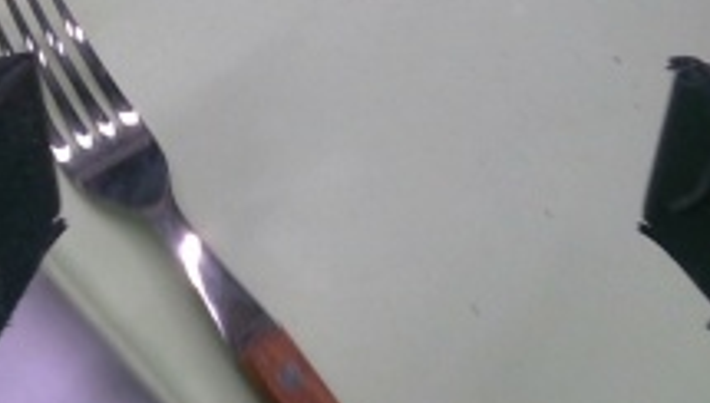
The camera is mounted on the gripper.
Camera-wise, point <246, 209> or the spot at pixel <480, 77>, which is closer?
=> That's point <246, 209>.
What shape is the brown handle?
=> Long, straight and narrow
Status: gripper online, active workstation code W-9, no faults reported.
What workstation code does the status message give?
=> The active workstation code is W-9.
Say how far point <450, 143> is from point <143, 295>. Report lengths in inches. No need to be exact.
=> About 4 inches, straight-line.
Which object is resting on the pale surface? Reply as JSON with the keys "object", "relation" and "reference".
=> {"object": "fork", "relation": "on", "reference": "pale surface"}
Need depth of the fork at pixel <156, 203> from the camera. Report lengths in inches. No need to be exact.
=> Maybe 7 inches.
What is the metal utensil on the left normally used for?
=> Picking up and eating food
Measure the straight-line distance from the fork at pixel <156, 203> to the spot at pixel <480, 77>. Report lengths in inches. No need to be exact.
=> The distance is about 4 inches.
